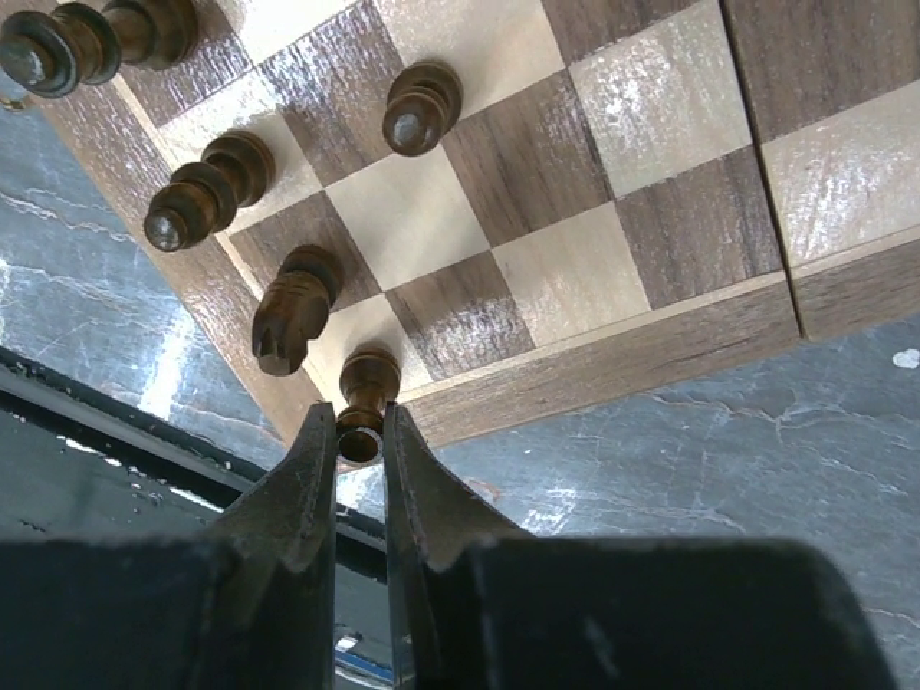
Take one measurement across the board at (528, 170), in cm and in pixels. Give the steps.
Real size ~ 14.3 cm
Edges: (158, 264), (747, 116)
Size in pixels = sqrt((747 - 158)**2 + (264 - 116)**2) = 607 px
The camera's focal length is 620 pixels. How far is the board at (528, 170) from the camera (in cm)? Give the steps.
Depth = focal length * real size / size in pixels = 620 * 14.3 / 607 = 14.6 cm
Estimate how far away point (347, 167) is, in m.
0.145
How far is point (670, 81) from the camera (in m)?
0.123
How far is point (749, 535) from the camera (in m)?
0.221
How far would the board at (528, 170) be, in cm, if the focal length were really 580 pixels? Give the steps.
Depth = focal length * real size / size in pixels = 580 * 14.3 / 607 = 13.7 cm
